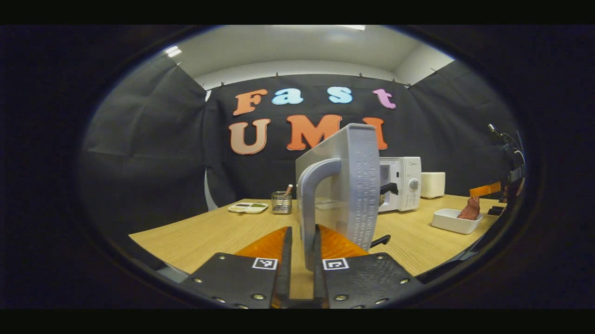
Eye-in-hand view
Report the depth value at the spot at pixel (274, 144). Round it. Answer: I'd say 101 centimetres.
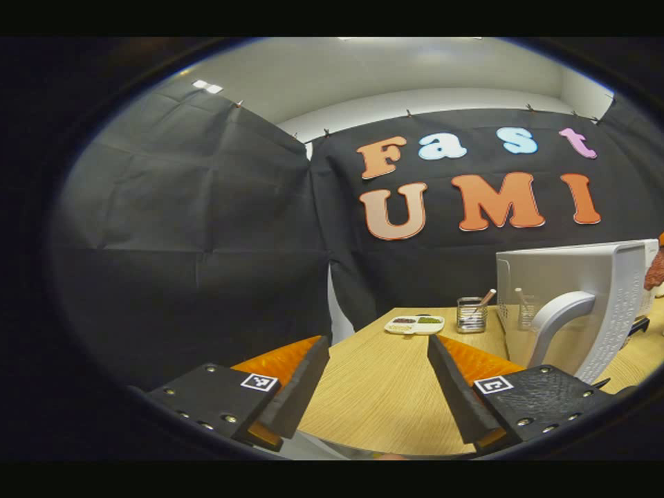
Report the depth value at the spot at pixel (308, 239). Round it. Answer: I'd say 121 centimetres.
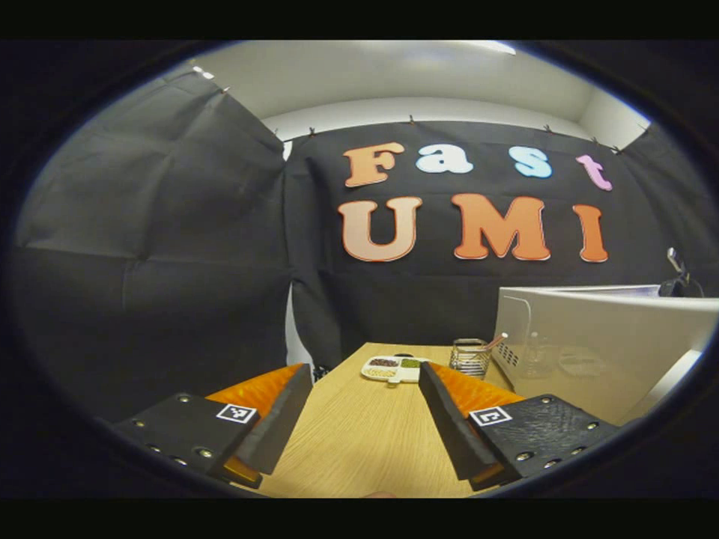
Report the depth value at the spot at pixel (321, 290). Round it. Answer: I'd say 110 centimetres.
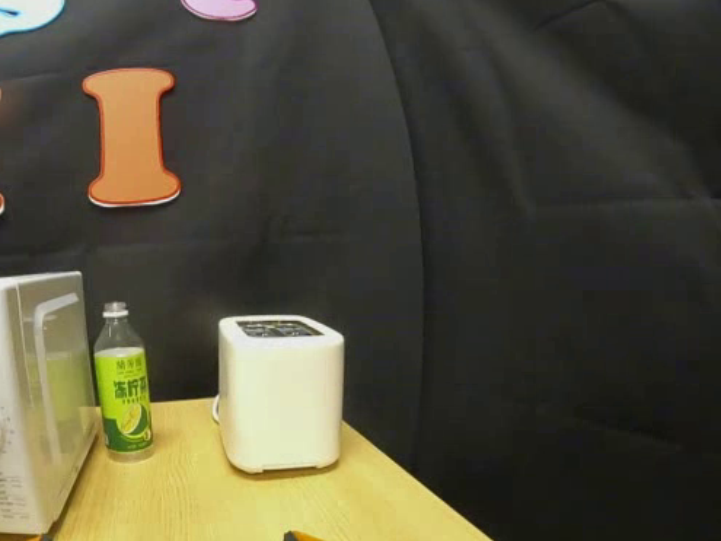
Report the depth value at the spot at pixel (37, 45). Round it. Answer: I'd say 62 centimetres.
